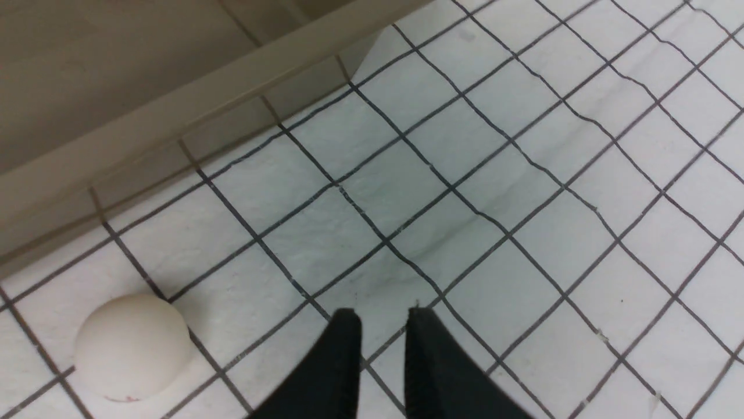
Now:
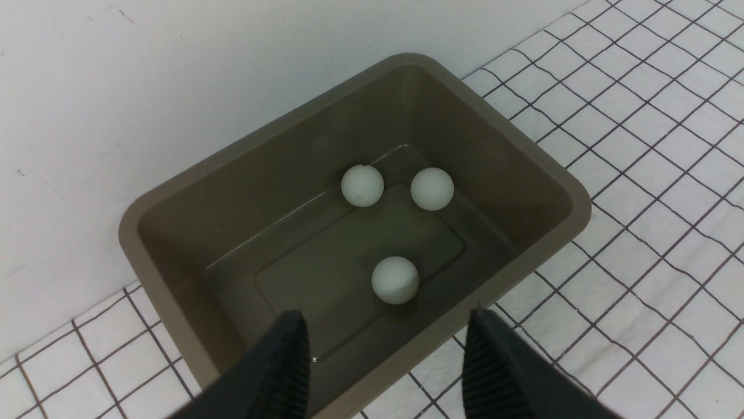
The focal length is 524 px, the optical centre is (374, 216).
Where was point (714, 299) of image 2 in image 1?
[625, 172]
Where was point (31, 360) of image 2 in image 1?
out of view
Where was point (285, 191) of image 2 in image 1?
out of view
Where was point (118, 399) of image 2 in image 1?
out of view
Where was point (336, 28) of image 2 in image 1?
out of view
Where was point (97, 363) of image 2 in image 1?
out of view
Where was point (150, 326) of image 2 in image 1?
out of view
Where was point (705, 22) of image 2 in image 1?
out of view
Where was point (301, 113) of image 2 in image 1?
out of view
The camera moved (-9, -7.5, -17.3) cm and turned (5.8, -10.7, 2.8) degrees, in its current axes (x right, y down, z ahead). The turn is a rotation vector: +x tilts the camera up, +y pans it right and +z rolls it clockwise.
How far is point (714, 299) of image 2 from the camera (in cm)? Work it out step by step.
In image 1: (625, 172)
Lens distortion: small
With the camera's turn undone = (625, 172) rotated by (-5.8, 10.7, -2.8) degrees = (756, 207)
Shift in y = 207 - 299 = -92 px
Pixels from centre = 207 - 216 = -9 px
Depth = (focal length · move down - pixels from centre · move ahead) / shift = (524 · (-7.5) - (-9) · (-17.3)) / (-92) = (-3930 - 155.7) / (-92) = -4085.7 / (-92) = 44.4 cm
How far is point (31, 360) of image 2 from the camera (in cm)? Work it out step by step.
In image 1: out of view, so can't triangulate
Depth by eye ≈ 43.5 cm
